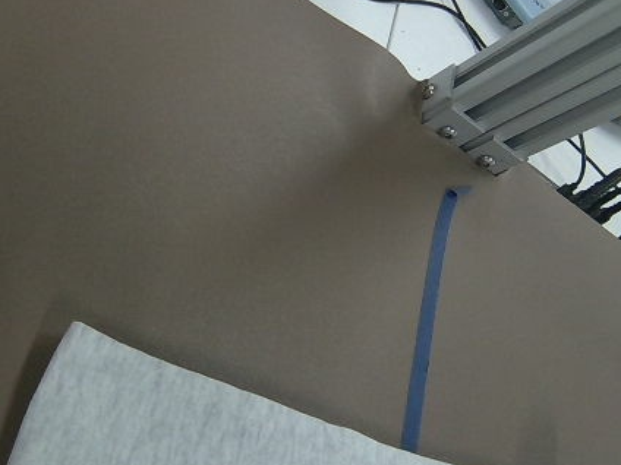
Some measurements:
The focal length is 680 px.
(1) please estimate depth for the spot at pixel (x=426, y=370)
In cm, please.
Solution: 33.7
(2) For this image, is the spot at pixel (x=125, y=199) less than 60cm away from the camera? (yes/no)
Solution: Yes
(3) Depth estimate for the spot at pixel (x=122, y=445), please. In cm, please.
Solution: 23.7
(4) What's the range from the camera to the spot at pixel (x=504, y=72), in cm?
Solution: 34.6
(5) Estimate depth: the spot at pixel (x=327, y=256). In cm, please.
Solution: 32.1
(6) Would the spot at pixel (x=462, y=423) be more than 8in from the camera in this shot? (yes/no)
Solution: Yes
